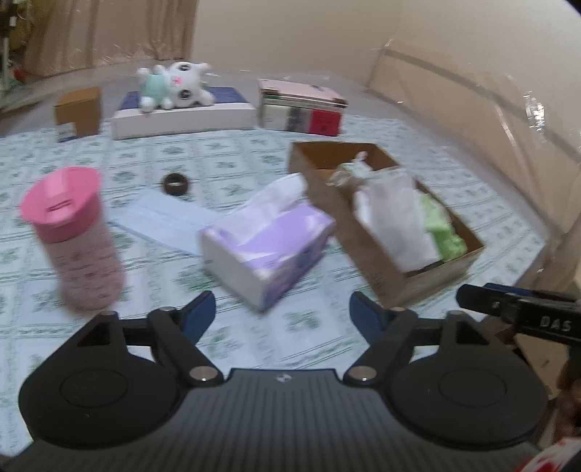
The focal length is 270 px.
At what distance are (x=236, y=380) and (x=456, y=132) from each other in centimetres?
153.2

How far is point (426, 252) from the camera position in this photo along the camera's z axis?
0.298 meters

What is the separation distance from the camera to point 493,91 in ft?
2.953

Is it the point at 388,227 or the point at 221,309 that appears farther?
the point at 388,227

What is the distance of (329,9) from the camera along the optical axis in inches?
47.16

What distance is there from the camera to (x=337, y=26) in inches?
50.92

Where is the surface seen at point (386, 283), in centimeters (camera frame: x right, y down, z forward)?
(12.3, 6.4, 30.2)

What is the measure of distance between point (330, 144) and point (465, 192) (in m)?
0.484

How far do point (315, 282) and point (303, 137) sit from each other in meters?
0.470

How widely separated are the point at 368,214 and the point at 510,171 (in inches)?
44.13

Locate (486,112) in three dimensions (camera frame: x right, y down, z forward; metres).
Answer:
(1.006, -0.580, 0.965)

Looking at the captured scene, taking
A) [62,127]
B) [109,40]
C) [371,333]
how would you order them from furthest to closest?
[109,40] > [62,127] > [371,333]

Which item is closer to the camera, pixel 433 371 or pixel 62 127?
pixel 433 371

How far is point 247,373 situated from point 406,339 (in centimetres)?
5.0

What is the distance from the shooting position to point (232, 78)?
1.131 meters

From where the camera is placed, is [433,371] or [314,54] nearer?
[433,371]

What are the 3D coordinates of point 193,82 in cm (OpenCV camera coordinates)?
(-21.1, -34.8, 54.8)

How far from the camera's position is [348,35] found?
1.352 metres

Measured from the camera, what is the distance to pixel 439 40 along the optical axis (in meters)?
1.094

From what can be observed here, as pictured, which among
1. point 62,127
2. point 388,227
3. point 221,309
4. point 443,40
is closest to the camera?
point 221,309

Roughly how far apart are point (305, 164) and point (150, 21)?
6.534 feet

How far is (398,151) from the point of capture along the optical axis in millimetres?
762

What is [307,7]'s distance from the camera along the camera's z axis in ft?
3.804
